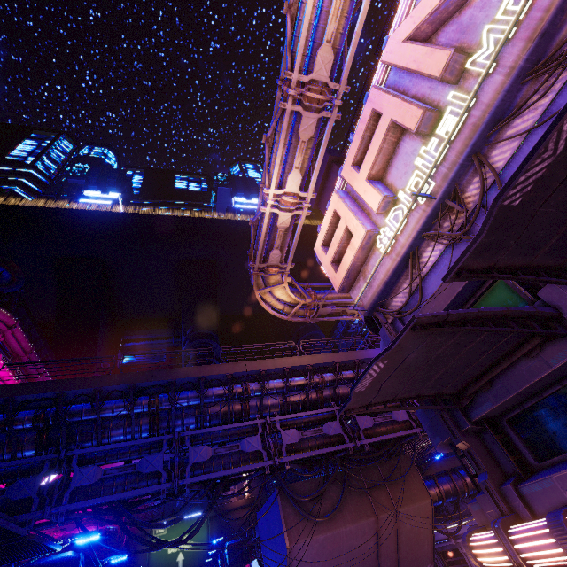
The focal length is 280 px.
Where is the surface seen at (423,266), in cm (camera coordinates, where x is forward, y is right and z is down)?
(941, 466, -57)

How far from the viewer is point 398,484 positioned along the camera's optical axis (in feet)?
61.7

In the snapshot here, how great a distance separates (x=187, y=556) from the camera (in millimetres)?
36281

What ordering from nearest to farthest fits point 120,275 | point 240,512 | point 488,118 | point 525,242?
point 525,242 < point 488,118 < point 240,512 < point 120,275

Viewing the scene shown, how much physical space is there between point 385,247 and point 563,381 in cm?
608

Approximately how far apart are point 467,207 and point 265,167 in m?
9.81

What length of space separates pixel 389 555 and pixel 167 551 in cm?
3346

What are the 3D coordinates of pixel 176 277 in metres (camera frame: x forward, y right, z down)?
(72.62, -27.35, -1.48)

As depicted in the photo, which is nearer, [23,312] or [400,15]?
[400,15]

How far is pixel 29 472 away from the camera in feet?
42.5

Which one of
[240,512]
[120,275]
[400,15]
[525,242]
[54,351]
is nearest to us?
[525,242]

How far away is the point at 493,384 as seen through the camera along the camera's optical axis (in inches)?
315

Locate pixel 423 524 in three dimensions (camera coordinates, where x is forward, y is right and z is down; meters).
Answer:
(18.25, 8.98, 15.54)

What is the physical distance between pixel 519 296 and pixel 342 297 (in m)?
15.8

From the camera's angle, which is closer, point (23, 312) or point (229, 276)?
point (23, 312)

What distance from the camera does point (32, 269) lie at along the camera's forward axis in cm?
6162

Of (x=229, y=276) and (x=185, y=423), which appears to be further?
(x=229, y=276)

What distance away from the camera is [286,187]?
1487cm

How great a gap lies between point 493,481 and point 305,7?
16537 mm

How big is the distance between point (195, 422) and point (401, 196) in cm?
1548

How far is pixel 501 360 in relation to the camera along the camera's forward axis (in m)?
7.62

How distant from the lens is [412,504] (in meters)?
18.1

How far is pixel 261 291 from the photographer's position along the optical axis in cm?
1977
